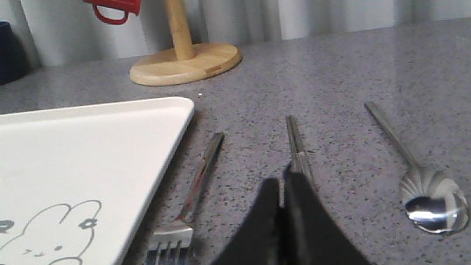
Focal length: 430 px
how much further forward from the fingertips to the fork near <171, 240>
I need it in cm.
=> Around 10.2 cm to go.
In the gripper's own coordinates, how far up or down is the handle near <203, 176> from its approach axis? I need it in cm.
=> It's 10.3 cm down in the gripper's frame.
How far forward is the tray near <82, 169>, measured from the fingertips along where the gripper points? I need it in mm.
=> Close to 210 mm.
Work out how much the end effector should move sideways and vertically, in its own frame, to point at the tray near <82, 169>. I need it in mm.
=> The in-plane displacement from the gripper axis to the tray near <82, 169> amounts to 163 mm to the left and 114 mm down.
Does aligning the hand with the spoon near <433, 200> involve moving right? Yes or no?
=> yes
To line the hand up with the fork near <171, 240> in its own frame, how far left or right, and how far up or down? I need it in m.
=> It's 0.064 m to the left and 0.095 m down in the gripper's frame.
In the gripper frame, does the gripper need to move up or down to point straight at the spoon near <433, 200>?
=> Move down.
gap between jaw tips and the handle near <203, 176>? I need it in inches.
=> approx 8.5 in
